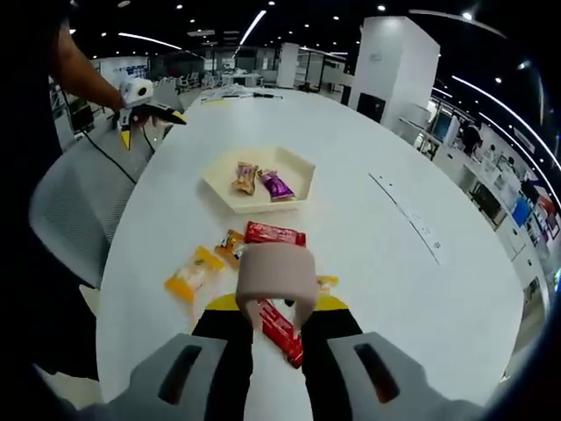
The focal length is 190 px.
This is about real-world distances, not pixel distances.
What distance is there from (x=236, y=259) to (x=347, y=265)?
6.12 inches

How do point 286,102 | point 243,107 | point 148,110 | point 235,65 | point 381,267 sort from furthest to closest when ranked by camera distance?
point 235,65 → point 286,102 → point 243,107 → point 148,110 → point 381,267

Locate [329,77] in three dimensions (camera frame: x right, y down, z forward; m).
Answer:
(1.815, -4.806, 5.139)

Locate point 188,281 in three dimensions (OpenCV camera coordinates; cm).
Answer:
(-10.4, 8.0, 18.7)

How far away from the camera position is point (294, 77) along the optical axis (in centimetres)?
532.7

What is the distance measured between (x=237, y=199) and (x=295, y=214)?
102 mm

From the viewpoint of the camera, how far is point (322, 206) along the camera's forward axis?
0.334m

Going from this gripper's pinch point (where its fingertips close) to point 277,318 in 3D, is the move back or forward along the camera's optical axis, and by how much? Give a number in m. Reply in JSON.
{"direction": "forward", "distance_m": 0.048}

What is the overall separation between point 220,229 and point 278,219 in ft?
0.304

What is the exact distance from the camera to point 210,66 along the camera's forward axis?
4932mm

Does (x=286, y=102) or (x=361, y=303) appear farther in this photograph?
(x=286, y=102)

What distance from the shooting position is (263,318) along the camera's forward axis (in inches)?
6.87

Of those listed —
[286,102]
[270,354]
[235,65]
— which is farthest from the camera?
[235,65]

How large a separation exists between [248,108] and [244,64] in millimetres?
6466

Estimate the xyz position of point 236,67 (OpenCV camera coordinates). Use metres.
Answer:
(-1.508, -5.253, 5.050)

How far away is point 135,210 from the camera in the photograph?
0.897 feet

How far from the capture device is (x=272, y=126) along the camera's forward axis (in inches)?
24.61

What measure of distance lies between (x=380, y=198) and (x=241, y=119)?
1.913 feet

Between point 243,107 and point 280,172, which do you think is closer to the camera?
point 280,172

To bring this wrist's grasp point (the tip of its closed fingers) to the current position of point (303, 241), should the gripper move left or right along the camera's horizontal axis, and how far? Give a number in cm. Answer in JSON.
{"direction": "right", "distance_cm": 2.5}

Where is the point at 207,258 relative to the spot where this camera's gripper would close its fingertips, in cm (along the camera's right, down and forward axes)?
(-10.0, 0.2, 8.9)

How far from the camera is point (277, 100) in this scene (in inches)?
41.96

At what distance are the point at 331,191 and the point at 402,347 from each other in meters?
0.315

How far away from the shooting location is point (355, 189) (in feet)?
1.285

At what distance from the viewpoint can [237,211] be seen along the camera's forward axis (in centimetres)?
27.7

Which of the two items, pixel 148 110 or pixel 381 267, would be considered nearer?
pixel 381 267

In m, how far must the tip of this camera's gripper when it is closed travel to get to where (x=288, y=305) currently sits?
0.087
